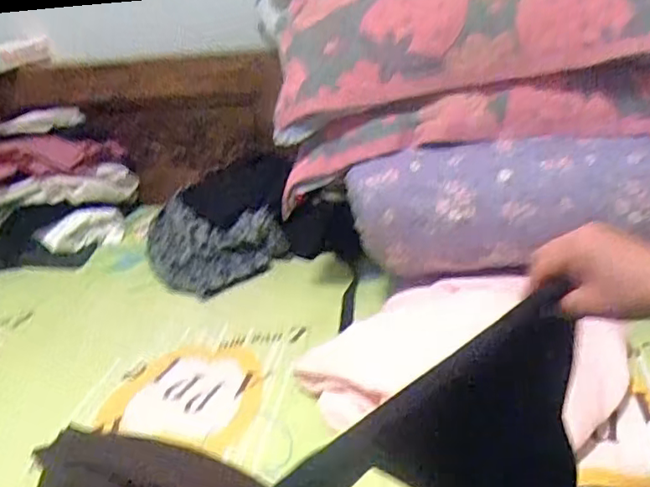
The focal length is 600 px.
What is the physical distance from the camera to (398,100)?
90.4 centimetres

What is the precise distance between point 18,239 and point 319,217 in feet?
2.138

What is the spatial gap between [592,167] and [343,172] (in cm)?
37.5

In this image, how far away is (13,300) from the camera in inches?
47.02

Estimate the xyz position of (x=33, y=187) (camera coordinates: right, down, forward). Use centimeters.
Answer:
(-63.9, -12.2, 134.7)

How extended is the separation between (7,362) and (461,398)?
82.8 cm

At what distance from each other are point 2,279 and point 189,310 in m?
0.382

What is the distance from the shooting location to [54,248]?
1.312 meters

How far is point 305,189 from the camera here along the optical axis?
1.003m

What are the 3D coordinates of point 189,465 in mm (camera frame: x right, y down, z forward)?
(-167, 276, 754)

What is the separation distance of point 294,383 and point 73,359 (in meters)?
0.440

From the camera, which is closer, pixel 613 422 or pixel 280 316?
pixel 613 422

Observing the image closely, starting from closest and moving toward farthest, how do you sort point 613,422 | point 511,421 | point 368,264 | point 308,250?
point 511,421
point 613,422
point 368,264
point 308,250

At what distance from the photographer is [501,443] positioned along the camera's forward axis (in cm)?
51.2

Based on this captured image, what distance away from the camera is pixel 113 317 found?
1200 millimetres

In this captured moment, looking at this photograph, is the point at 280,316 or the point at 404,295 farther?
the point at 280,316

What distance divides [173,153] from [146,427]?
0.795 meters

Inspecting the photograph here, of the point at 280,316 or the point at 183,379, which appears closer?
the point at 183,379

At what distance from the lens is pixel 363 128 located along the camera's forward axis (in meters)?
0.980

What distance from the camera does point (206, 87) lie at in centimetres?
133.6

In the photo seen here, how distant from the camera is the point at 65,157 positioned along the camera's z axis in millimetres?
1331

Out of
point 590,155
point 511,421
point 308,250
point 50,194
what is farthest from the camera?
point 50,194

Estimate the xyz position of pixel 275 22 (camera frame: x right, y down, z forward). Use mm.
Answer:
(-96, -429, 1173)
